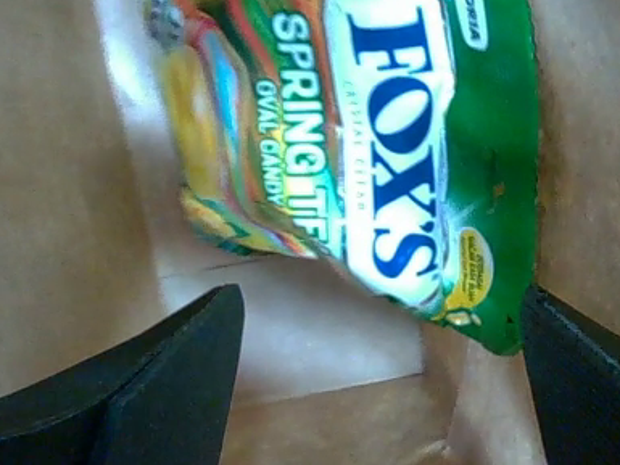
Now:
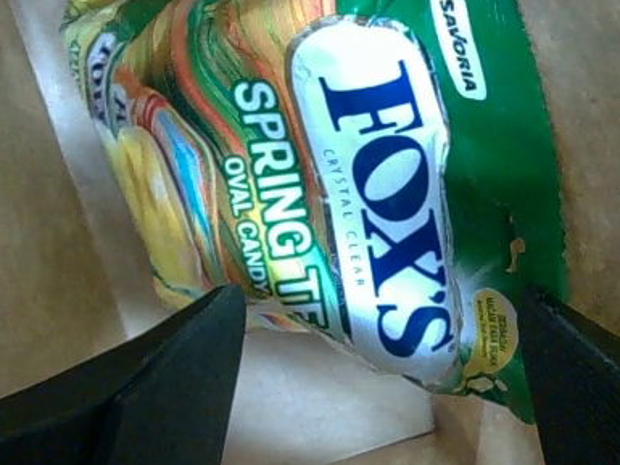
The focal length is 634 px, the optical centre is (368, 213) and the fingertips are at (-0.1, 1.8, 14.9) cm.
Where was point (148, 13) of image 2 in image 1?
out of view
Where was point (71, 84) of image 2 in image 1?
[131, 6]
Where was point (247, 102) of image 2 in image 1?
[283, 31]
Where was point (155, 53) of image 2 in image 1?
out of view
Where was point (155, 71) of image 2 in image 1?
out of view
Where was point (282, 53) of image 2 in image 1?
out of view
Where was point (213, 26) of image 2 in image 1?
out of view
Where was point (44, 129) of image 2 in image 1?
[98, 50]
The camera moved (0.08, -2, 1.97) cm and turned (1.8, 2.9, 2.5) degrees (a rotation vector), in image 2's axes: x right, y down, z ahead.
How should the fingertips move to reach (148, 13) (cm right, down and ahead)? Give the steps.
Match in image 1: out of view, so can't triangulate
Depth ≈ 17.5 cm
Right of the camera = (x - centre x) × depth / focal length = (148 - 368) × 17.5 / 634 = -6.1 cm
Down from the camera = (y - centre y) × depth / focal length = (13 - 213) × 17.5 / 634 = -5.5 cm
Offset = (right, down, depth) - fingertips = (-6.1, -5.5, 17.5) - (-0.1, 1.8, 14.9) = (-6.0, -7.3, 2.6) cm
Between the fingers? no
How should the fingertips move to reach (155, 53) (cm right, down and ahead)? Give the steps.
Match in image 1: out of view, so can't triangulate
Depth ≈ 16.5 cm
Right of the camera = (x - centre x) × depth / focal length = (155 - 368) × 16.5 / 634 = -5.5 cm
Down from the camera = (y - centre y) × depth / focal length = (53 - 213) × 16.5 / 634 = -4.2 cm
Offset = (right, down, depth) - fingertips = (-5.5, -4.2, 16.5) - (-0.1, 1.8, 14.9) = (-5.4, -6.0, 1.6) cm
Between the fingers? no
